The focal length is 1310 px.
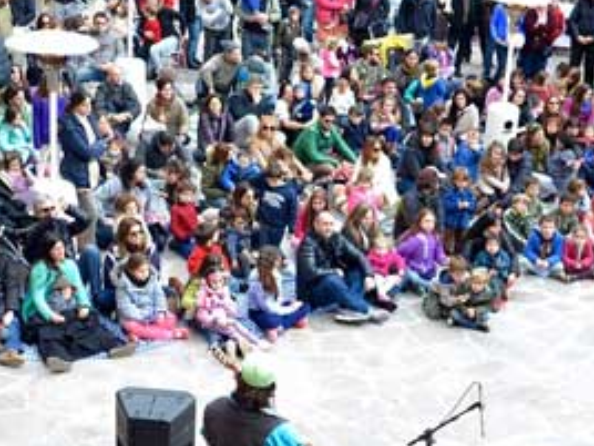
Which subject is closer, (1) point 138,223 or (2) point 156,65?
(1) point 138,223

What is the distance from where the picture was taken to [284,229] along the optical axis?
531 inches

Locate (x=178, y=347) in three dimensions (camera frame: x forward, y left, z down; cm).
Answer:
(1164, 105, 110)

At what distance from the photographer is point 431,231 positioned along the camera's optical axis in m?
13.1

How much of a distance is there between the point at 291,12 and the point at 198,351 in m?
8.16

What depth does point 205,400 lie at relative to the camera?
10.7m

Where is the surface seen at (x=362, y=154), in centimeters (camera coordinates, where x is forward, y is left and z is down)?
(1425, -72, -75)

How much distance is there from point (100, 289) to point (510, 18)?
7.96m

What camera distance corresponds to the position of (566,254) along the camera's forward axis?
13684 millimetres

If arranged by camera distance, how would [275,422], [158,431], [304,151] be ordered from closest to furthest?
[275,422] < [158,431] < [304,151]

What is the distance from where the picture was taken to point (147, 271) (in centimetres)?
1162

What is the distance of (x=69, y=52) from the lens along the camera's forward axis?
12.0 metres

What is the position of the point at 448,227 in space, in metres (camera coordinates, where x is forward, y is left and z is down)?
(13.81, -1.61, 0.05)

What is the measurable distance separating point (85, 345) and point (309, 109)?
530 centimetres

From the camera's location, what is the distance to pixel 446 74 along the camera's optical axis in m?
17.7

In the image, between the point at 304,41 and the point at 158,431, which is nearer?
the point at 158,431

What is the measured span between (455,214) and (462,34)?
6.35m

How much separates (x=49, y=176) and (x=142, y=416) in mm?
4773

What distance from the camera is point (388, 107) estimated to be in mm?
15525

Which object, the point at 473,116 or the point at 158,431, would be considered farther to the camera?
the point at 473,116

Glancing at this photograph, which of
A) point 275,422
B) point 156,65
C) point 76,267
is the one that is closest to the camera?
point 275,422

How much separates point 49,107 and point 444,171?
452 centimetres

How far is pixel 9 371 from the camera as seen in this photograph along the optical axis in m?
11.1
